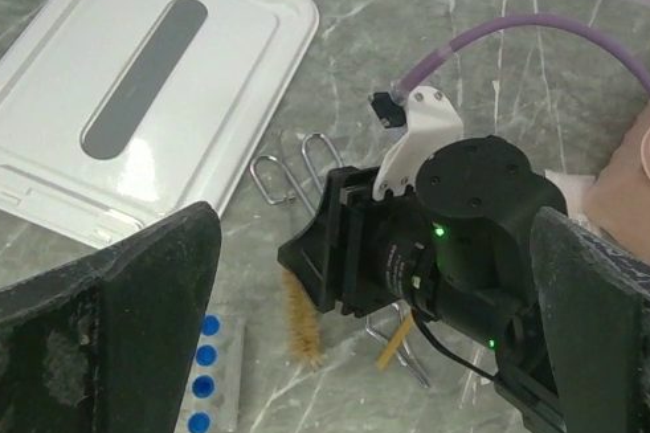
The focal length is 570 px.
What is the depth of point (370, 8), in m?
0.586
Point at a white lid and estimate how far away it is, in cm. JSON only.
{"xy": [107, 127], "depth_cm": 46.3}
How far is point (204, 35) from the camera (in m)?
0.515
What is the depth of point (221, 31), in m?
0.521
